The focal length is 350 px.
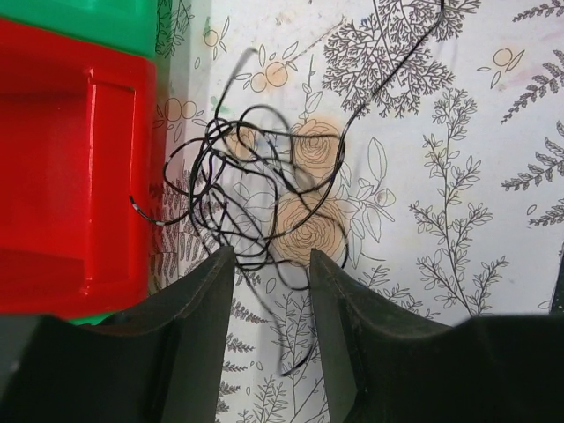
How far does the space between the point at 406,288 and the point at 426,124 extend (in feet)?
0.256

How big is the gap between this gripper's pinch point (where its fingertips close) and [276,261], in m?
0.034

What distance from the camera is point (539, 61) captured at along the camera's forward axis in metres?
0.146

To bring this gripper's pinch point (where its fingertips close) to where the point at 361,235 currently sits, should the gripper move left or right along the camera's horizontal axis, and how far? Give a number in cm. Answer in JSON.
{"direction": "right", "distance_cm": 4.4}

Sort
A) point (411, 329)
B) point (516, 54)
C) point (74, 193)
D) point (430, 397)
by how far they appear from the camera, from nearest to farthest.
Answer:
point (430, 397) → point (411, 329) → point (516, 54) → point (74, 193)

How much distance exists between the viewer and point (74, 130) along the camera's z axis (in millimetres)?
205

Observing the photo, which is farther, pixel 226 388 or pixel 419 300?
pixel 226 388

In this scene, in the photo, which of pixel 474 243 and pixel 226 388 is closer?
pixel 474 243

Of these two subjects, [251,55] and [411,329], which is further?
[251,55]

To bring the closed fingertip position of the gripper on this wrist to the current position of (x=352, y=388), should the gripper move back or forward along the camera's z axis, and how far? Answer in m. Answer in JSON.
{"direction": "back", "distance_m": 0.079}

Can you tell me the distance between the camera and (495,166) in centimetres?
15.3

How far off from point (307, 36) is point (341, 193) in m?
0.079

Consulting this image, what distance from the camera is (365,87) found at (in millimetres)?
165

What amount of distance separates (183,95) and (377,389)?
0.571ft

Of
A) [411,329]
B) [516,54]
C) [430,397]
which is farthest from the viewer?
[516,54]

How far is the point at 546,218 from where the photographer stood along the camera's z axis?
0.150 m

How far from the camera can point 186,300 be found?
8.7 cm

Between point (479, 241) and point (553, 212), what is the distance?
0.104 feet

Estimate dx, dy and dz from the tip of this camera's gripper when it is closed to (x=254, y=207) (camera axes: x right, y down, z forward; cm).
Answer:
(-1.0, -2.2, 3.4)

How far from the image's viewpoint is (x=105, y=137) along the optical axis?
0.155m

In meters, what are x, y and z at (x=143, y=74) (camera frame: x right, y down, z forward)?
(-0.061, -0.065, 0.159)

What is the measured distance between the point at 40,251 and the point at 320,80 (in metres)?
0.199

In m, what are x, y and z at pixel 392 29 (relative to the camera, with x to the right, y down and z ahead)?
(0.055, -0.086, 0.160)

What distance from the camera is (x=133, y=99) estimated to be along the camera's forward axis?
0.521 feet

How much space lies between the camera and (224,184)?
0.187m

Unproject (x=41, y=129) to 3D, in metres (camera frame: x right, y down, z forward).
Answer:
(-0.144, -0.052, 0.211)

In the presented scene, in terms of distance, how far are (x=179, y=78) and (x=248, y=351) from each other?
0.507 feet
